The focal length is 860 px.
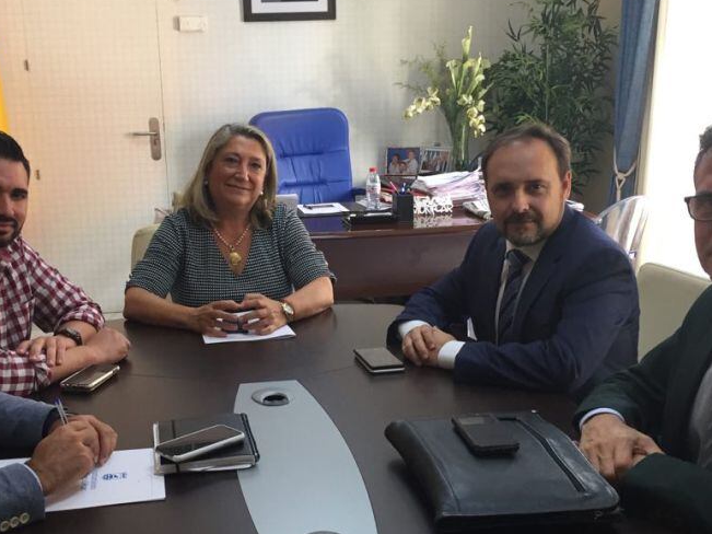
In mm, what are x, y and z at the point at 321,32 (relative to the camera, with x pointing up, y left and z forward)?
(1382, 212, 5205)

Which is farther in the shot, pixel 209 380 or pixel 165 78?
pixel 165 78

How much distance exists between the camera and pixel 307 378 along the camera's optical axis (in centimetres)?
186

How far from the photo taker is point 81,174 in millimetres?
5009

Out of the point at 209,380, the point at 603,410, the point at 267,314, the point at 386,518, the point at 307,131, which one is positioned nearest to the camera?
the point at 386,518

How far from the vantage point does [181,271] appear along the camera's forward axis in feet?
8.53

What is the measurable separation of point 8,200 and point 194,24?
3233mm

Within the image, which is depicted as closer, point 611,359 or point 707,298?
point 707,298

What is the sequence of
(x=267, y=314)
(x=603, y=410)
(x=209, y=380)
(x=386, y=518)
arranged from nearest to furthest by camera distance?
(x=386, y=518) < (x=603, y=410) < (x=209, y=380) < (x=267, y=314)

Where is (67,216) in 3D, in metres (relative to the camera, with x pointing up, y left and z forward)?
(0.30, 1.70, 5.02)

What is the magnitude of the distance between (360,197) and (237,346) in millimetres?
2605

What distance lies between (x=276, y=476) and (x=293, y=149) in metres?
3.51

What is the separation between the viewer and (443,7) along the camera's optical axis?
534 centimetres

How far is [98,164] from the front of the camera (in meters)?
5.02

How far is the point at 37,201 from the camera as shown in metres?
4.98

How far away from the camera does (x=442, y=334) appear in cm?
200

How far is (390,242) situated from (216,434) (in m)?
2.39

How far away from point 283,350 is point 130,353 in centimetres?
38

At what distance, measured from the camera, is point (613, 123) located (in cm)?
524

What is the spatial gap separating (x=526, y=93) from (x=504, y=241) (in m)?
2.84

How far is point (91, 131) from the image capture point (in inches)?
196

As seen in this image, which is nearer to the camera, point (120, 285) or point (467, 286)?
point (467, 286)

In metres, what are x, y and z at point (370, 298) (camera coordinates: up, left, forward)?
(-0.14, -0.06, 3.92)
